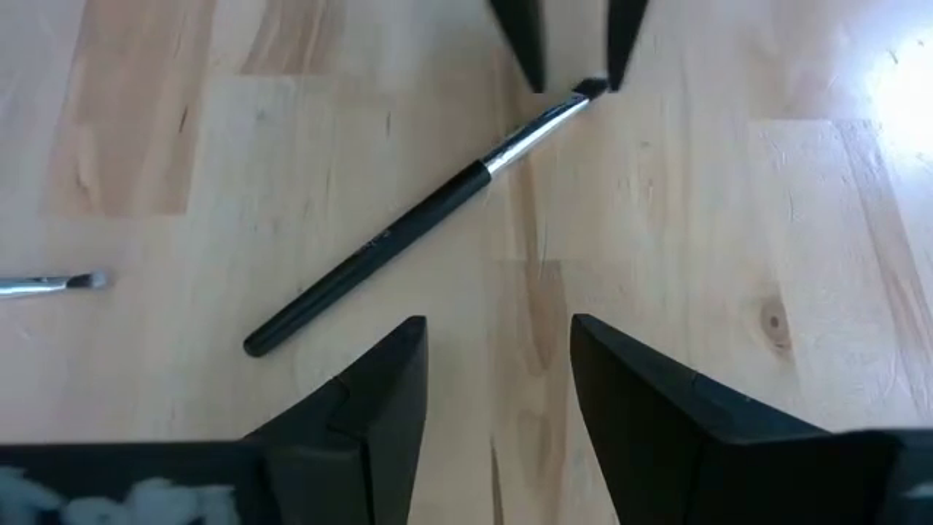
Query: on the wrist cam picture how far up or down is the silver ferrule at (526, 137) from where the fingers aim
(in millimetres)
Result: Should be 39 millimetres up.
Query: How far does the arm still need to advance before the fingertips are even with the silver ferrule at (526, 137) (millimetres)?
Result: Around 57 millimetres to go.
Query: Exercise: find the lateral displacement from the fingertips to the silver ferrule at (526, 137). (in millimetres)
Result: Estimate: 9 millimetres to the right.
